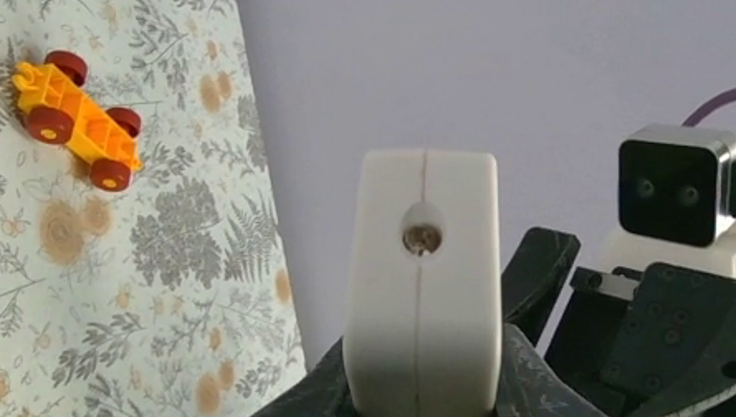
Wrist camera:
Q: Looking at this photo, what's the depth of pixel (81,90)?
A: about 56.6cm
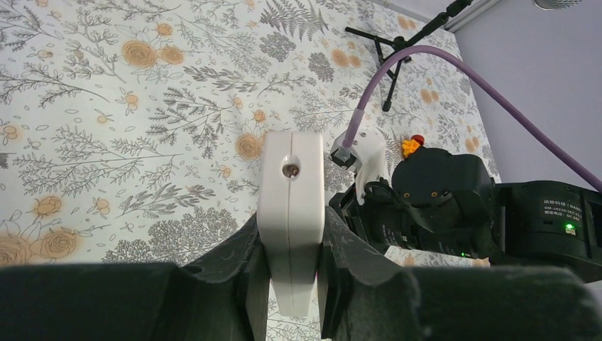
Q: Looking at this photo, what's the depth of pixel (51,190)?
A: about 30.4cm
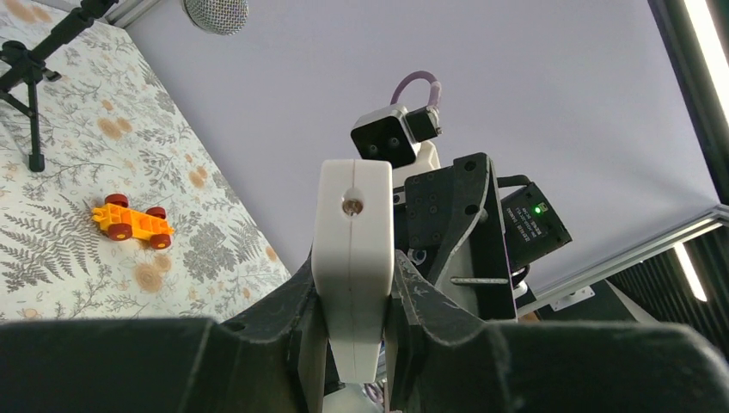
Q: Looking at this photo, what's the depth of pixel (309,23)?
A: about 78.5cm
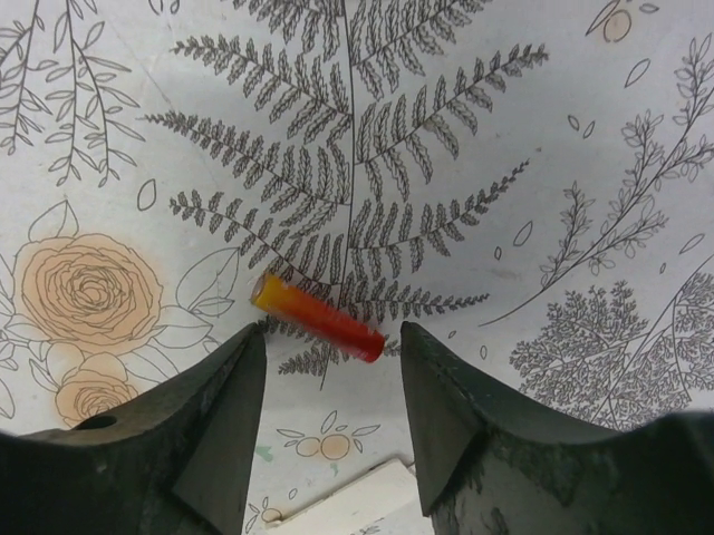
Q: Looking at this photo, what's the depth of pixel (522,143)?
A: about 13.6cm
